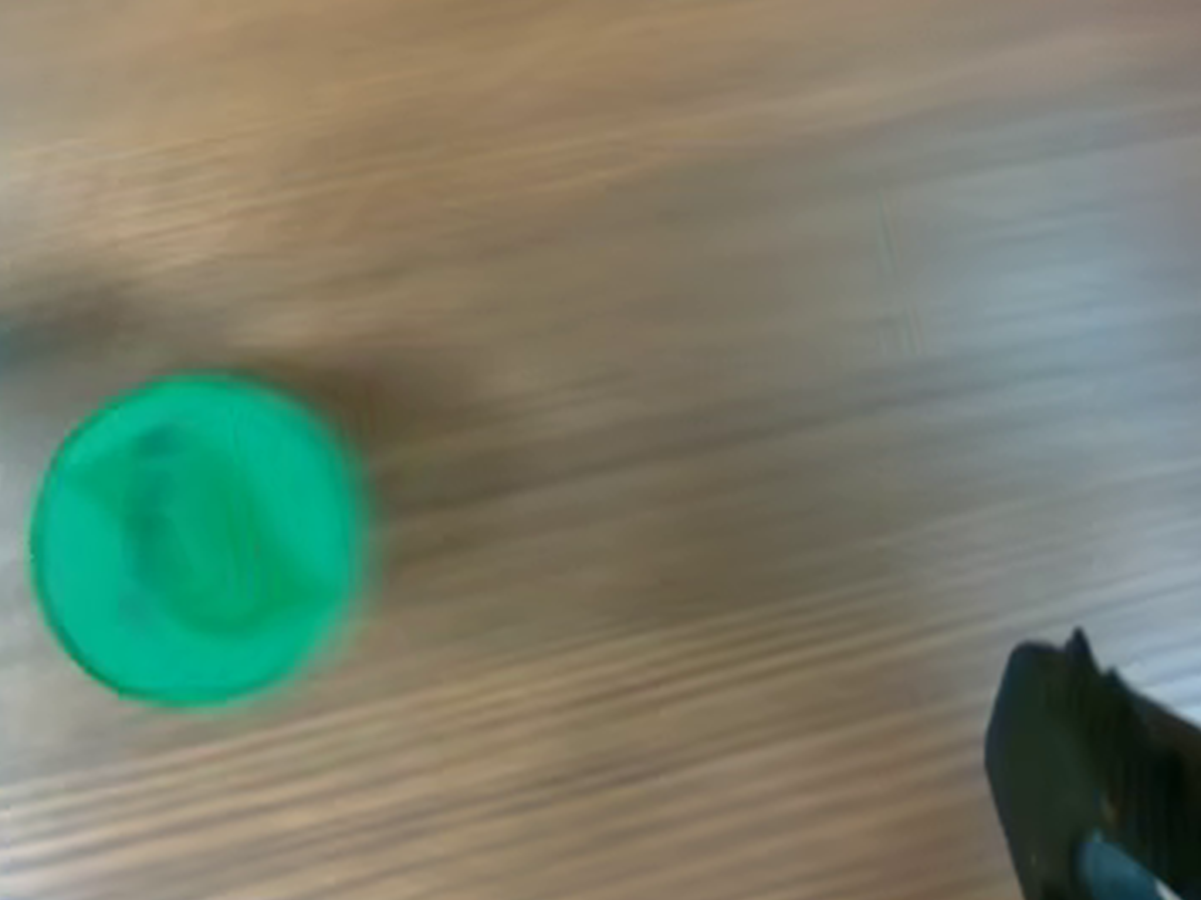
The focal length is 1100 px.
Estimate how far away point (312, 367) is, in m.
0.296
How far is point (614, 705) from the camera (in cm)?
30.1
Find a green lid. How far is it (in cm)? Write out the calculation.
Location: (197, 532)
Endpoints: (32, 541), (363, 541)
Apparent size = 363 − 32 = 331 px
True size ≈ 6.2 cm
Distance = focal length × true size / apparent size = 1100 × 6.2 / 331 = 20.6 cm
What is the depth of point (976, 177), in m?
0.311
